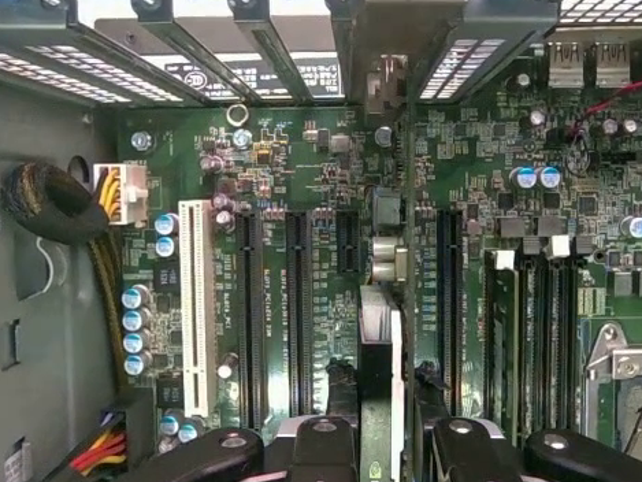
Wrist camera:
The camera is separated from the green motherboard at pixel (605,196) by 213 millimeters.
The range from the camera to the point at (134,110) is 224 millimeters.
The distance of the green motherboard at pixel (605,196) from the point at (605,136) is about 25 millimeters.
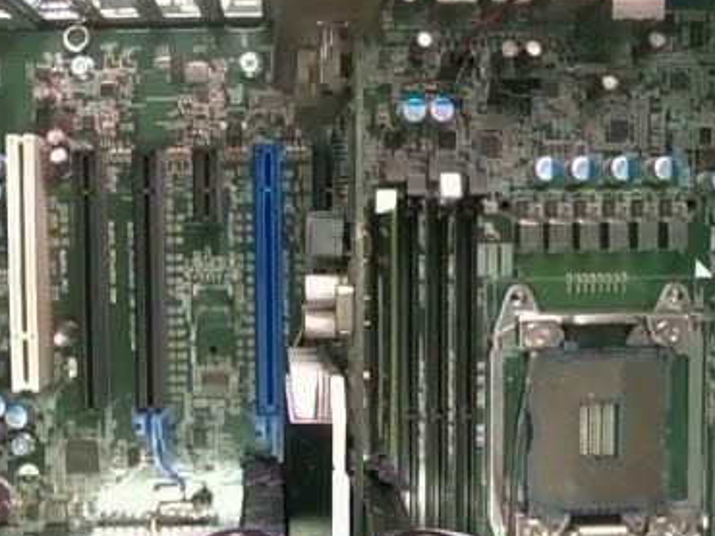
The camera is separated from the point at (116,432) by 262 millimeters.
The range from the camera to the point at (625,37) is 273 millimeters.
The distance of the point at (14,498) from the point at (625,37) is about 269 millimeters.
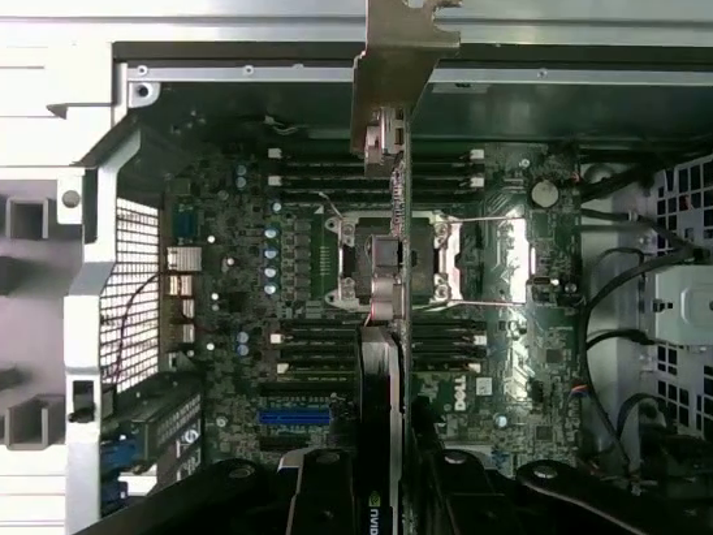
The camera is separated from the point at (453,229) by 377 millimeters.
The range from the camera to the point at (22,13) is 407 millimeters.
The distance of the green motherboard at pixel (515,320) from the gpu at pixel (394,335) is about 266 millimeters.
